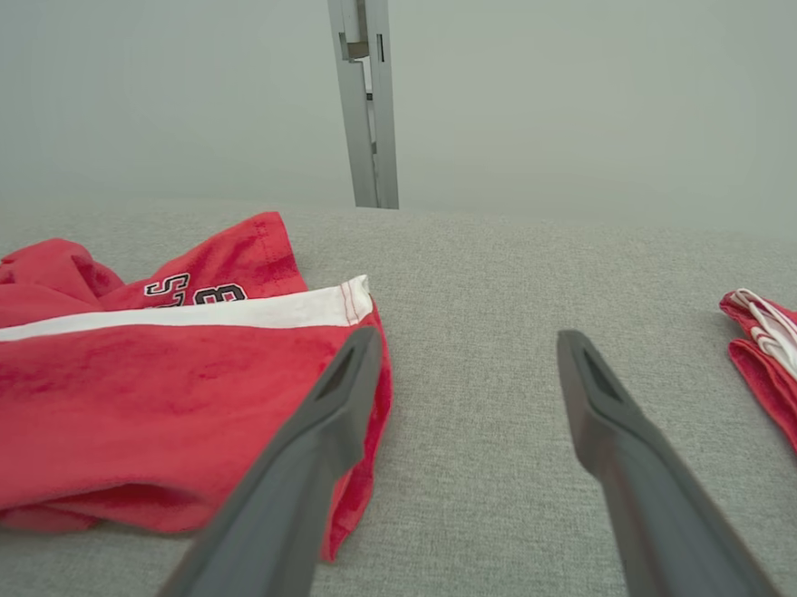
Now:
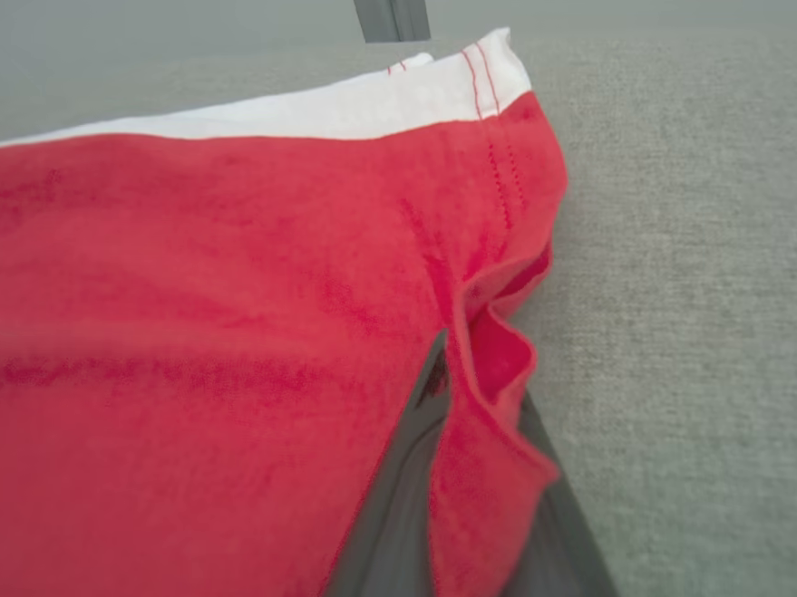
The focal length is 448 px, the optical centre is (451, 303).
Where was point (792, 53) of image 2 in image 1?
[553, 224]
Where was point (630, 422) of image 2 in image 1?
[461, 307]
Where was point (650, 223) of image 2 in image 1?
[479, 267]
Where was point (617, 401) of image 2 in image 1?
[458, 303]
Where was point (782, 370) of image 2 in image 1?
[509, 299]
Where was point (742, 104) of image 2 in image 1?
[524, 238]
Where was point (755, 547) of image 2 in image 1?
[490, 328]
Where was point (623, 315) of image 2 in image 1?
[464, 286]
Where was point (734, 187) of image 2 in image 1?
[511, 259]
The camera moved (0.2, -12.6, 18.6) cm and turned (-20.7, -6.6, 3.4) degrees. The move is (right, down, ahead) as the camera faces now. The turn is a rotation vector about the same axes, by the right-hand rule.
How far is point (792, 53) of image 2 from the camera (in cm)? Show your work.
Same point in image 1: (553, 224)
Lens distortion: too large to triangulate
Estimated depth ~ 16.4 cm
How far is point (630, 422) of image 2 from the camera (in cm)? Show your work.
Same point in image 1: (461, 307)
Lens distortion: small
With the camera's turn undone = (461, 307) rotated by (20.7, 6.6, -3.4) degrees = (511, 135)
Parallax in y = 135 - 422 = -287 px
Pixels from centre = 135 - 303 = -168 px
Depth = (focal length * move down - pixels from centre * move ahead) / parallax = (448 * (-12.6) - (-168) * 18.6) / (-287) = (-5644.8 - (-3124.8)) / (-287) = -2520 / (-287) = 8.8 cm
